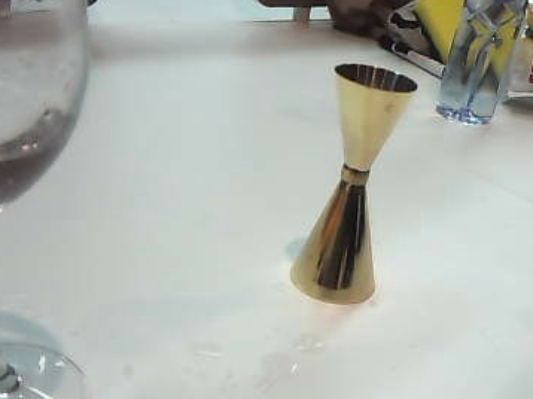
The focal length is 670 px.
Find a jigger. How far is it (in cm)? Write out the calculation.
Location: (349, 186)
Opposite edges: (327, 303), (378, 67)
Span in pixels = sqrt((378 - 327)^2 + (303 - 67)^2) = 241 px
True span: about 13.1 cm
Depth = focal length * true span / span in pixels = 670 * 13.1 / 241 = 36.4 cm
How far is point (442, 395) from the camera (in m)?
0.335
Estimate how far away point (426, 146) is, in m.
0.621
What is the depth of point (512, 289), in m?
0.436
